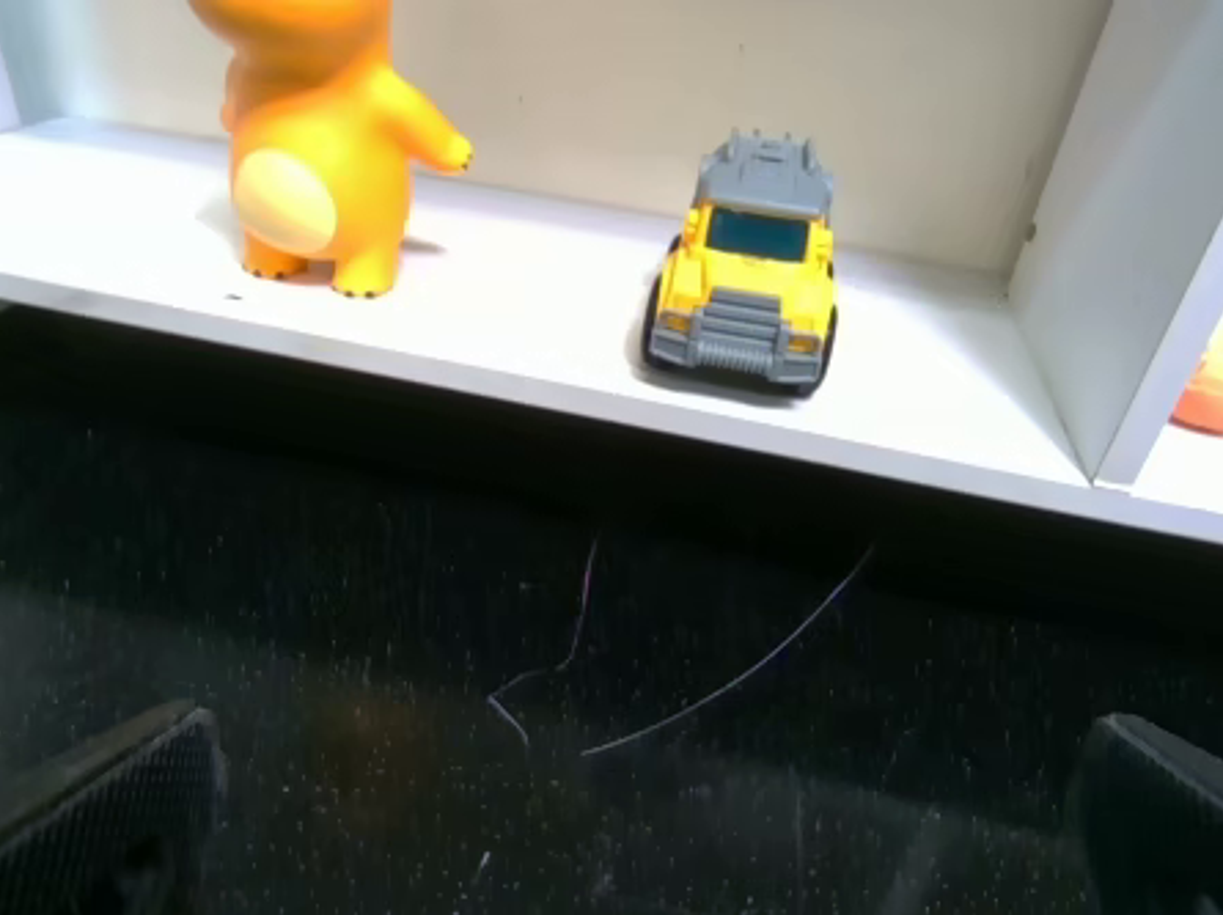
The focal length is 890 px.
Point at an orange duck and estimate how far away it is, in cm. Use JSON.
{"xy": [320, 136], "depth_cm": 30.4}
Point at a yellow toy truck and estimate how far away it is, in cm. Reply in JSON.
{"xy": [757, 259], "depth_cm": 28.8}
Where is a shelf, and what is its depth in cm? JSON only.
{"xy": [556, 347], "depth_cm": 32.4}
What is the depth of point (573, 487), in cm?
41.7
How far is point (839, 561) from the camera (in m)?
0.392
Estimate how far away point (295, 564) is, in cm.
35.5
